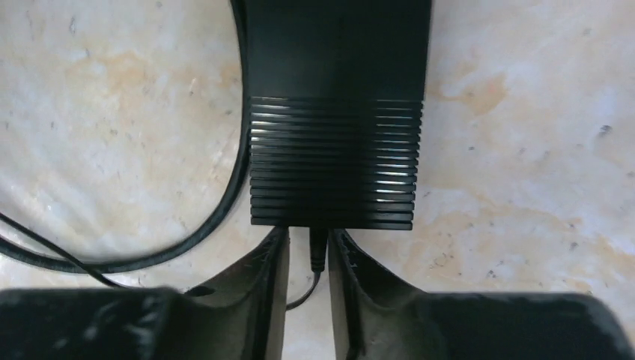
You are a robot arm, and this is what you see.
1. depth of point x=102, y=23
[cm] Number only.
14.0
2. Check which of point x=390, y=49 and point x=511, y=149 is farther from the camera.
point x=511, y=149
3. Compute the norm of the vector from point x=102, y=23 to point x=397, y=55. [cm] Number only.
12.8
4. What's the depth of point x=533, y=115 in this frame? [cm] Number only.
14.4
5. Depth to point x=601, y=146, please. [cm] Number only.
14.6
